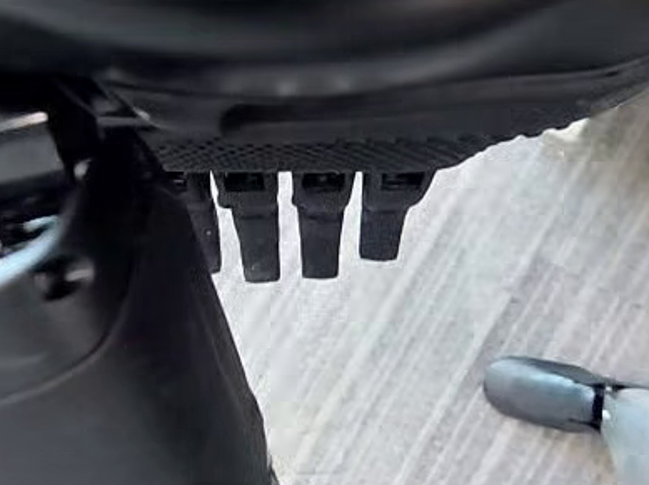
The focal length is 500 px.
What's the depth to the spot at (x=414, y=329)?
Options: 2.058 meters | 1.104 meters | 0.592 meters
0.592 meters
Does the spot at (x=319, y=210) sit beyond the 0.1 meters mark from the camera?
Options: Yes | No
Yes
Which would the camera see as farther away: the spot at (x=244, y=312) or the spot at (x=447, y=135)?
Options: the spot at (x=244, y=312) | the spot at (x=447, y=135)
the spot at (x=244, y=312)
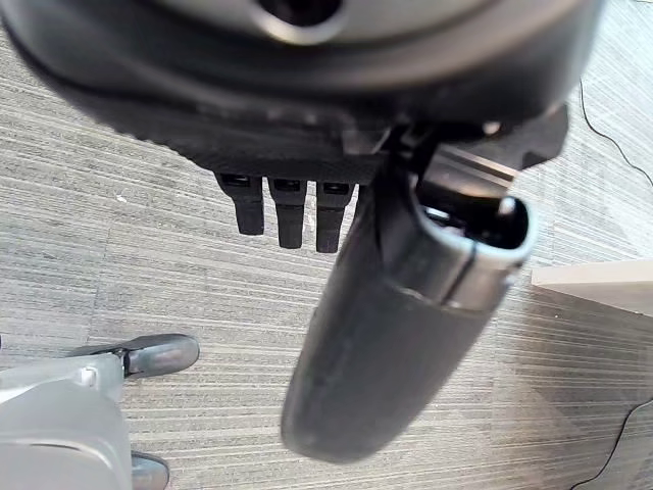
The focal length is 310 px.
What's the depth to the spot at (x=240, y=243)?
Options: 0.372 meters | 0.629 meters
0.629 meters
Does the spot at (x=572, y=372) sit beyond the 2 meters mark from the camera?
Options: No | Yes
No
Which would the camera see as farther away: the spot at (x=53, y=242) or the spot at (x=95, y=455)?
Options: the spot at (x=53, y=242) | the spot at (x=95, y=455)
the spot at (x=53, y=242)
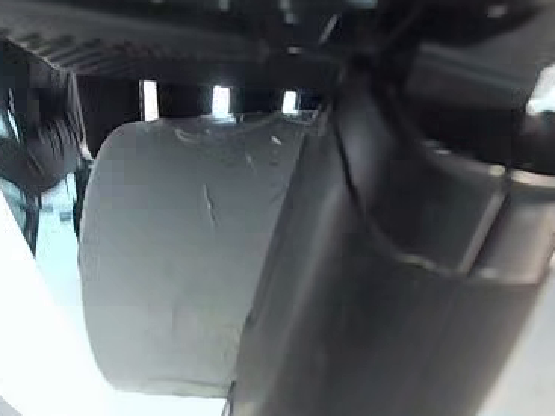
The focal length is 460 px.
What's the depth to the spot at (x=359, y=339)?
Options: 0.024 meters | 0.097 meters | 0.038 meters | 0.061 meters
0.061 meters
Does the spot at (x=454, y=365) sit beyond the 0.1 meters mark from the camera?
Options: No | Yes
No
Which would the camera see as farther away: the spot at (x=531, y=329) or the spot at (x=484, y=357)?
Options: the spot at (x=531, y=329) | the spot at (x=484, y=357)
the spot at (x=531, y=329)
